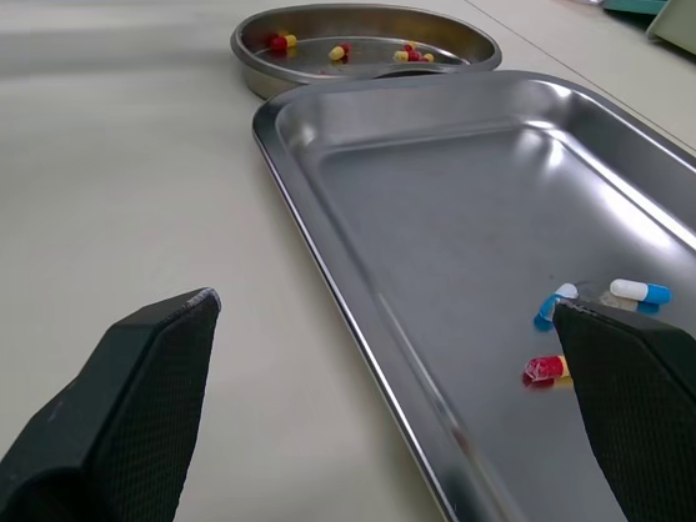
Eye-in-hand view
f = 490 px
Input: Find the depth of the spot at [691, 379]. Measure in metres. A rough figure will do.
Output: 0.06 metres
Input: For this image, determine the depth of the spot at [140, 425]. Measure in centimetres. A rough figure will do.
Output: 6 centimetres
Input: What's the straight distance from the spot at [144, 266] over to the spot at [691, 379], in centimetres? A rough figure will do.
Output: 17 centimetres
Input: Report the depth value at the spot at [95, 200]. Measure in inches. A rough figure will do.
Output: 8 inches
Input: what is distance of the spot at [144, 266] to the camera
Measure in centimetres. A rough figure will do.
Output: 18 centimetres
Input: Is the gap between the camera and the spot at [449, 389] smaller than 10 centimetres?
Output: no
